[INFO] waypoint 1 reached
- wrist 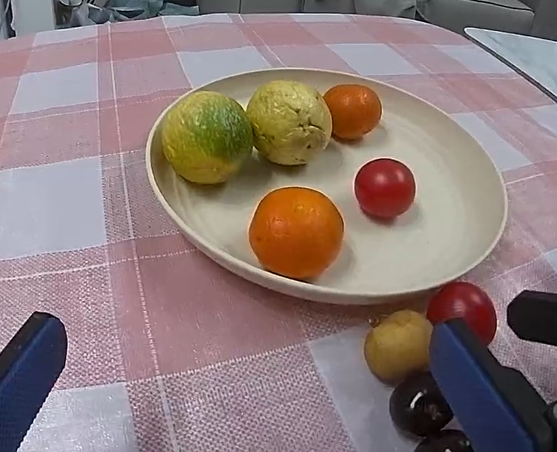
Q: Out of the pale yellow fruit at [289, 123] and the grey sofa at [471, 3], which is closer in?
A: the pale yellow fruit
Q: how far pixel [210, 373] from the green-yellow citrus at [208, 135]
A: 10.7cm
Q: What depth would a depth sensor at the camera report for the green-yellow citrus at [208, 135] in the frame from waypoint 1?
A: 19.9cm
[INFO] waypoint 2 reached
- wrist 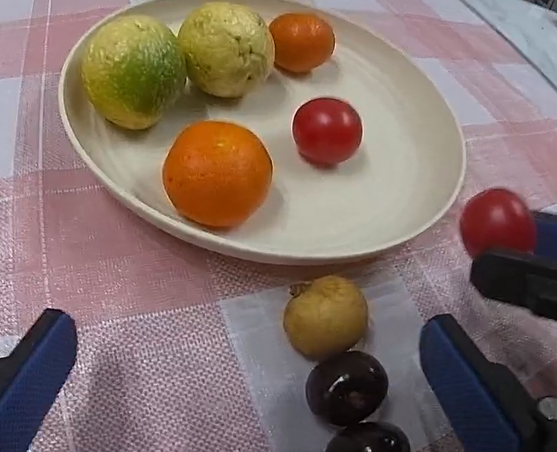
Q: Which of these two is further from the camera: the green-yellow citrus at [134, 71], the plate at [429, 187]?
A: the plate
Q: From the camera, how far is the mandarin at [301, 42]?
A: 22.2cm
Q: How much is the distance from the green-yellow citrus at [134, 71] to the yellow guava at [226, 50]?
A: 4.4cm
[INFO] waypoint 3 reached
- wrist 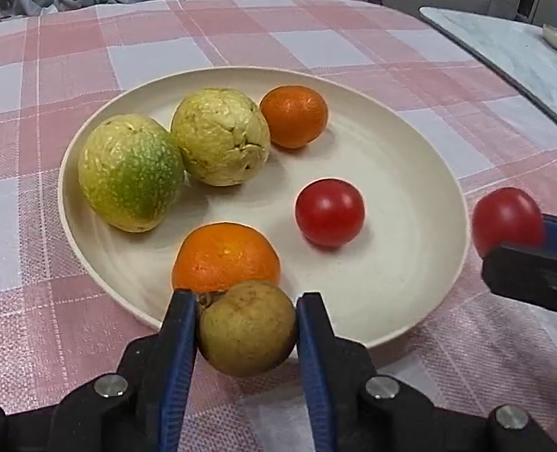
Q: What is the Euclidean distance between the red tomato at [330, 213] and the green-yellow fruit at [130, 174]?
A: 8.5cm
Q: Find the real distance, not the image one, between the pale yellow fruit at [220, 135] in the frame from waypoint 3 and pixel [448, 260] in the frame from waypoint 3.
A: 11.6cm
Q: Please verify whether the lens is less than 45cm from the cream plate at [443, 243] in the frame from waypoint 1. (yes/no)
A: yes
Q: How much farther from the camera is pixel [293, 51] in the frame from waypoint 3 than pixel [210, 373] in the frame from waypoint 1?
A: 19.8cm
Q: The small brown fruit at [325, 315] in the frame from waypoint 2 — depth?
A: 13.4cm
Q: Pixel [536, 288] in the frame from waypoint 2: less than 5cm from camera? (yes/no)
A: no
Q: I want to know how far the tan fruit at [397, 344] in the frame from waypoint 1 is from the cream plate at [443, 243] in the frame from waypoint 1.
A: 8.5cm
